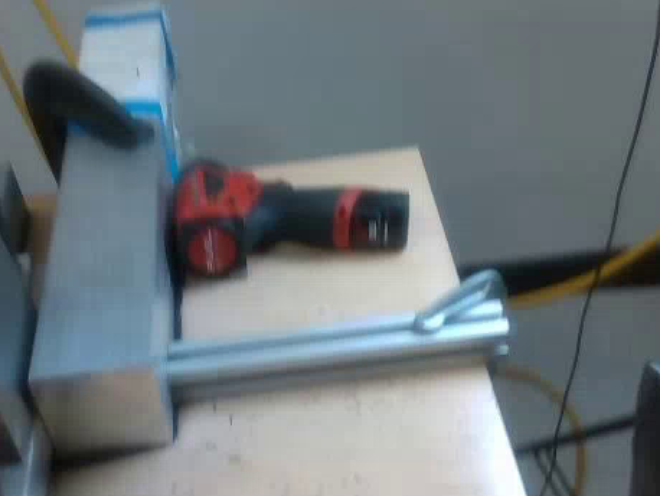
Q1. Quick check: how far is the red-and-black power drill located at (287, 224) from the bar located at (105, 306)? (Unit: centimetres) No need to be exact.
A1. 19 centimetres

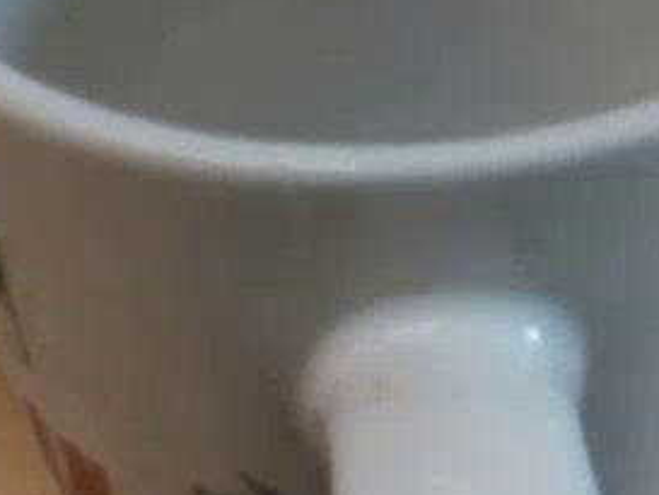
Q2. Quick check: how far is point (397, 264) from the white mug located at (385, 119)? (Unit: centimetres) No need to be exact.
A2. 8 centimetres

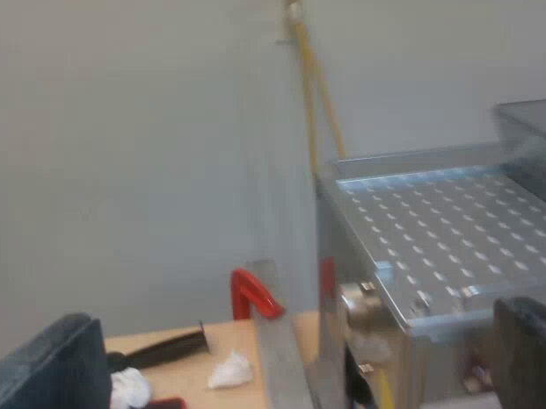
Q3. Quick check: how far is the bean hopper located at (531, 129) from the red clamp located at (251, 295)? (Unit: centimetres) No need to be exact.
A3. 46 centimetres

